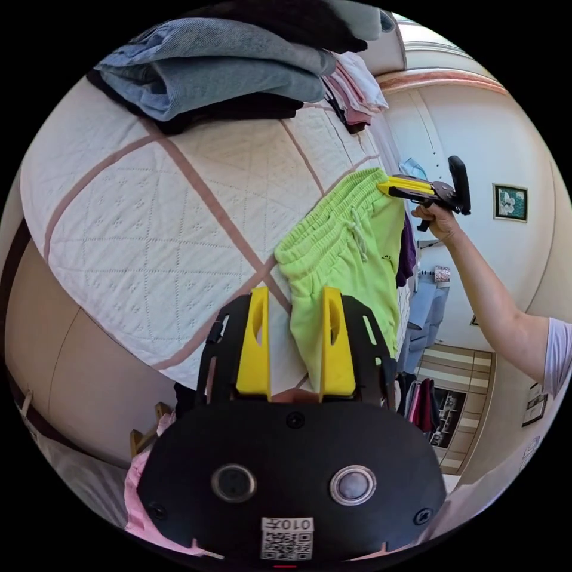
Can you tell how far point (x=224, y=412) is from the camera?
4.6 cm.
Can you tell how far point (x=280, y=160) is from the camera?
21.1 cm.
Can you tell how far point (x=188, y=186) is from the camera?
13.2 cm.
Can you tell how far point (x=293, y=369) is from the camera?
24.6 cm.
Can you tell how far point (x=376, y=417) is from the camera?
4.3 cm.
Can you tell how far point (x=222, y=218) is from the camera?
16.0 cm.
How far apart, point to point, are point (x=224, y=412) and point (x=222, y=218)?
16.6 cm.
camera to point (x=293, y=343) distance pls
24.0 cm.
